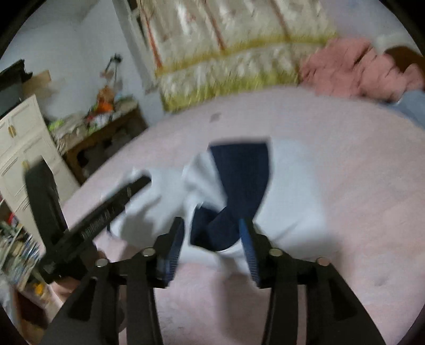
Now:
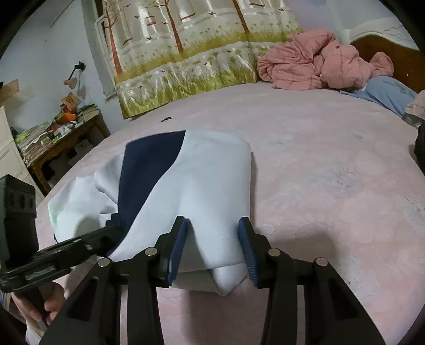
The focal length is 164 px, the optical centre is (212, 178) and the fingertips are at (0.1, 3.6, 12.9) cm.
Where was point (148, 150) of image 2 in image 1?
[240, 157]
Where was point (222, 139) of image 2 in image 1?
[294, 150]
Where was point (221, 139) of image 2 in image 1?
[294, 150]
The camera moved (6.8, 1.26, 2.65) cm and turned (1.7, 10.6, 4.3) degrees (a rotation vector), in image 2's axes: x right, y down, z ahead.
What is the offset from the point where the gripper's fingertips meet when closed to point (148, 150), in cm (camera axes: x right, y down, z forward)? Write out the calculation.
Same point in image 1: (240, 157)
Lens distortion: too large to triangulate
Estimated depth ~ 19.9 cm
Right of the camera ~ -8.2 cm
Down from the camera ~ -3.6 cm
Offset = (right, down, depth) - fingertips = (-8.2, -3.6, 19.9) - (0.1, 3.6, 12.9) = (-8.3, -7.2, 7.0) cm
If I closed now, would that point be between the fingertips? no
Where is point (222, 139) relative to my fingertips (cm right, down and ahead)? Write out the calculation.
Same point in image 1: (294, 150)
Lens distortion: too large to triangulate
Estimated depth ~ 22.6 cm
Right of the camera ~ 1.5 cm
Down from the camera ~ -5.5 cm
Offset = (right, down, depth) - fingertips = (1.5, -5.5, 22.6) - (0.1, 3.6, 12.9) = (1.4, -9.1, 9.7) cm
If I closed now, would that point be between the fingertips? no
